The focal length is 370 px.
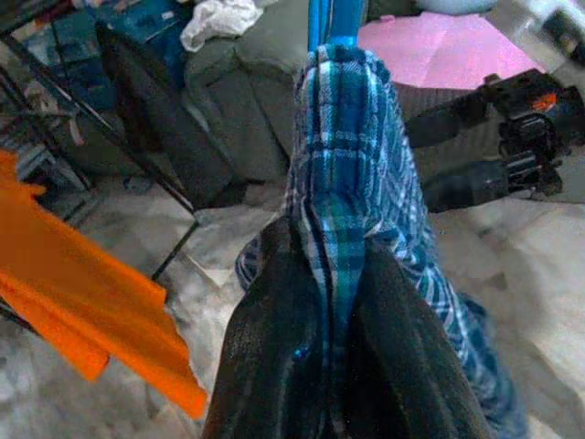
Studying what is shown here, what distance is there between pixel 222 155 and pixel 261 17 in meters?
0.47

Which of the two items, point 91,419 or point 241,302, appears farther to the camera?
point 91,419

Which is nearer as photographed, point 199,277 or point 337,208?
point 337,208

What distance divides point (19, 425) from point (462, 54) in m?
1.50

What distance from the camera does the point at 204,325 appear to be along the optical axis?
105.0 centimetres

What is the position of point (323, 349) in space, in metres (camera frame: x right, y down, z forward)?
(0.005, 0.023, 0.066)

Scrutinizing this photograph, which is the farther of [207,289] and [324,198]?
[207,289]

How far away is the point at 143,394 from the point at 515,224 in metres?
1.09

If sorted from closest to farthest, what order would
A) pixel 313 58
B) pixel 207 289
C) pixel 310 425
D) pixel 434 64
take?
pixel 310 425, pixel 313 58, pixel 434 64, pixel 207 289

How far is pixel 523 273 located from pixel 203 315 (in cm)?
86.1

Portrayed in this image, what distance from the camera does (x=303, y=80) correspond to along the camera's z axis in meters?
0.09

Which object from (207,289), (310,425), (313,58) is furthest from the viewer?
(207,289)

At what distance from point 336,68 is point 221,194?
2.383 ft

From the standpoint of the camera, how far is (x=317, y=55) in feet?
0.26

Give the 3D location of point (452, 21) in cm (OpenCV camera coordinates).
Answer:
(42.1, -52.6, 98.4)

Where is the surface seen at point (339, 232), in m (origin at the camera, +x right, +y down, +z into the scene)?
(0.008, 0.003, 0.069)

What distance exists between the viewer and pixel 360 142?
0.253 feet

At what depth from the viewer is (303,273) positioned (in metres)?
0.07

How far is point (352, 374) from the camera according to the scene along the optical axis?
6.4 cm

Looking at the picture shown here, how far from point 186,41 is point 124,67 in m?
0.40

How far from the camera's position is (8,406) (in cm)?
106.5

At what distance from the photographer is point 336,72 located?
7.8 cm

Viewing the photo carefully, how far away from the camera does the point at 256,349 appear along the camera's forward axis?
5.7 cm
